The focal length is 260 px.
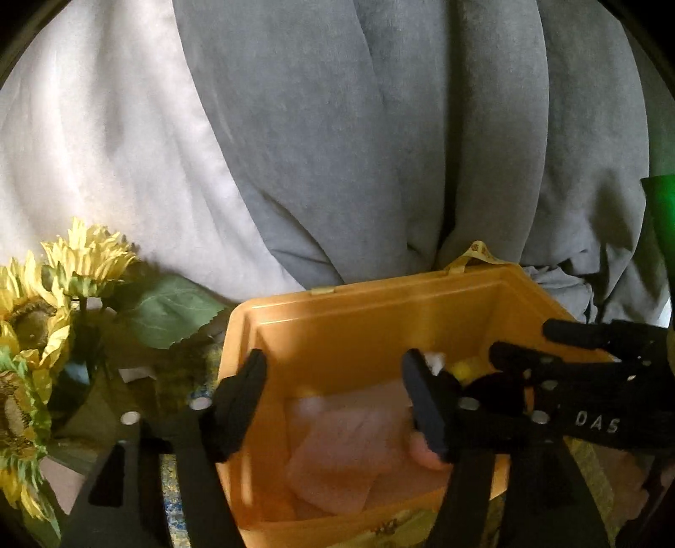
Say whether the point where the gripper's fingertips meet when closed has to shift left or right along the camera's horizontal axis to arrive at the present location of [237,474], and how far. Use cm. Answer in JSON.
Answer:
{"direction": "left", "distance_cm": 5.0}

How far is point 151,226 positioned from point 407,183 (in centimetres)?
23.2

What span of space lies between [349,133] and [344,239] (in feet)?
0.306

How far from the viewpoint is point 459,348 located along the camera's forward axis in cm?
28.5

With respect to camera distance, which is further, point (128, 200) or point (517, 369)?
point (128, 200)

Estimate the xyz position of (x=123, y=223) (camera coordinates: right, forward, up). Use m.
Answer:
(-0.187, 0.168, 0.056)

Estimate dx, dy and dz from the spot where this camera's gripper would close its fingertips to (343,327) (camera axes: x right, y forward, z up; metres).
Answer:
(0.008, 0.102, -0.003)

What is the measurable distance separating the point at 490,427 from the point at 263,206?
0.273 metres

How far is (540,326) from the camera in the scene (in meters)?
0.190

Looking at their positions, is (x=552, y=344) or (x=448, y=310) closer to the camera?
(x=552, y=344)

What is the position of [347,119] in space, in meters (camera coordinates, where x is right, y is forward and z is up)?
(0.009, 0.152, 0.115)

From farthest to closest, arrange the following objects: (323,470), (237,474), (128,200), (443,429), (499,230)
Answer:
(499,230) → (323,470) → (128,200) → (237,474) → (443,429)

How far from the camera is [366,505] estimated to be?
6.73 inches

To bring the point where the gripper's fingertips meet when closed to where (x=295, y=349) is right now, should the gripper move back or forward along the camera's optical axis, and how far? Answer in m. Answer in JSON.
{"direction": "forward", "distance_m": 0.107}

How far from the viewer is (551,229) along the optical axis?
0.267 metres

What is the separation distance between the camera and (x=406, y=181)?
0.666ft

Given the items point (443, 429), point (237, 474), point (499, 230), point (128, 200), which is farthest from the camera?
point (499, 230)

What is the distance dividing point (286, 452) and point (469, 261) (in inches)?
10.18

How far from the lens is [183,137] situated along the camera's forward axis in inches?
7.72

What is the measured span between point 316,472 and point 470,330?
226 millimetres

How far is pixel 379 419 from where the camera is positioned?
9.81 inches

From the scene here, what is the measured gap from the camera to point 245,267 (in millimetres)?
274

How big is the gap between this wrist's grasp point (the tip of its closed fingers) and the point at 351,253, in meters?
0.124

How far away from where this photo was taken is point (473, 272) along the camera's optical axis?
0.770ft

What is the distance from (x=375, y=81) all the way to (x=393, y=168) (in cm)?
7.4

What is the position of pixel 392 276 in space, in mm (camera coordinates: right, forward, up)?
(58, 259, 9)

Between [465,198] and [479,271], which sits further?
[479,271]
